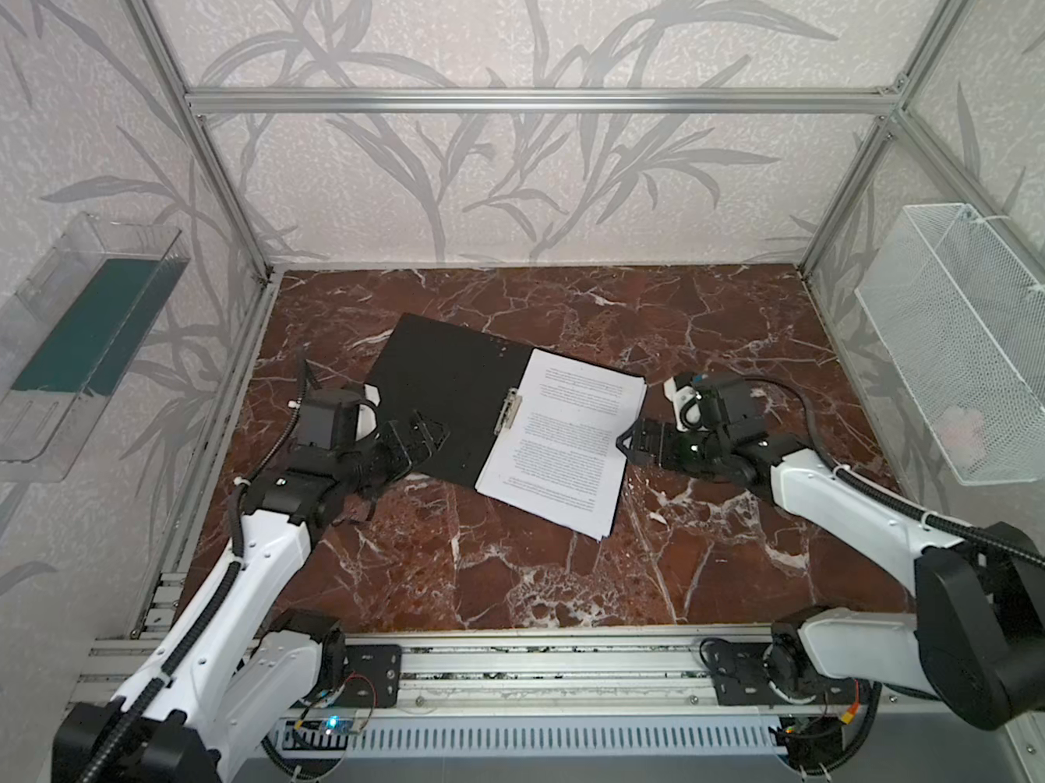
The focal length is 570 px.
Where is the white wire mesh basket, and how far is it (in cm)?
(974, 375), 81.4 cm
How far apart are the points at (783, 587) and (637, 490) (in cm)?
24.0
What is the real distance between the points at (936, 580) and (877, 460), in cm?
61.5
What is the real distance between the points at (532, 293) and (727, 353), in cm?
40.1
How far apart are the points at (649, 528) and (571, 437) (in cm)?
18.8
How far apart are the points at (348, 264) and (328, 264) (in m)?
0.044
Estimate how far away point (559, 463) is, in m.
0.945
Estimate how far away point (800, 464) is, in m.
0.605
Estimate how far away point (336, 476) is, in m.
0.617
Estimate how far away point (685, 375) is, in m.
0.839
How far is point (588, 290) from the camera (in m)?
1.200
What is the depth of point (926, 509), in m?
0.497
